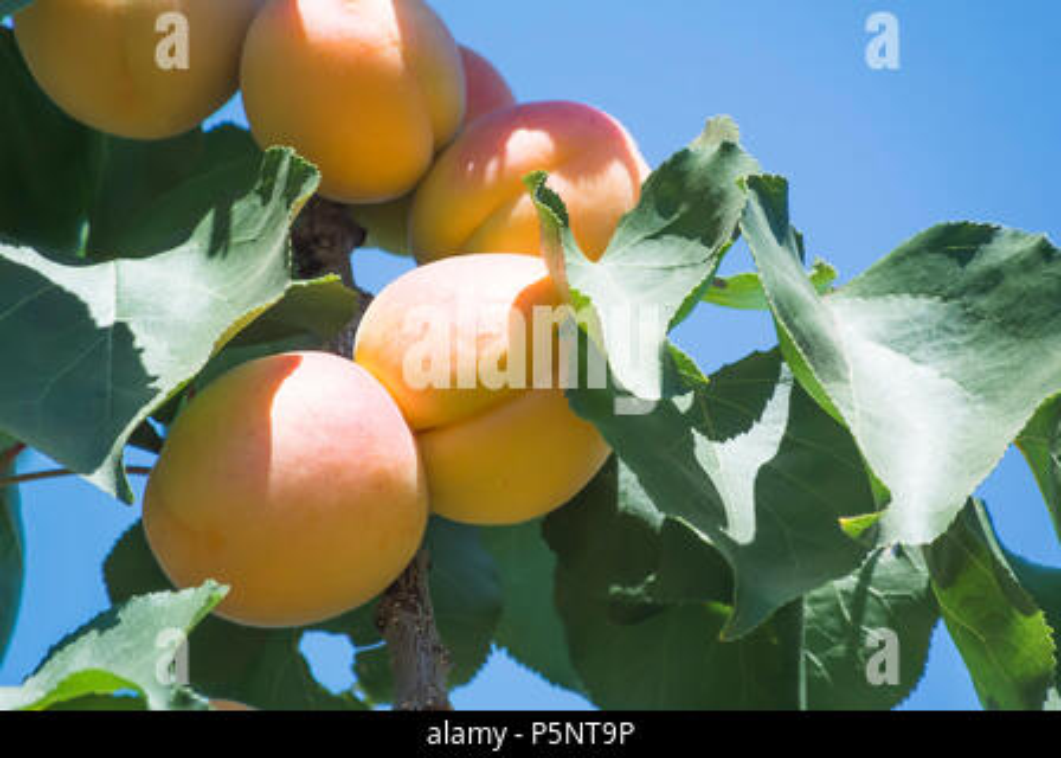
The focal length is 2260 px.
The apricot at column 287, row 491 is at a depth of 370 millimetres.
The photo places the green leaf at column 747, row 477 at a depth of 387 millimetres.
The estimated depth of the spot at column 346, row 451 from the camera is 375 millimetres.
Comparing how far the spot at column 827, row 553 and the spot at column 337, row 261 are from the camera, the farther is the spot at column 337, row 261.
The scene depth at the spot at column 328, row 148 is 427 millimetres.
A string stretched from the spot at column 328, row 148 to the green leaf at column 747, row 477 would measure 105 millimetres.
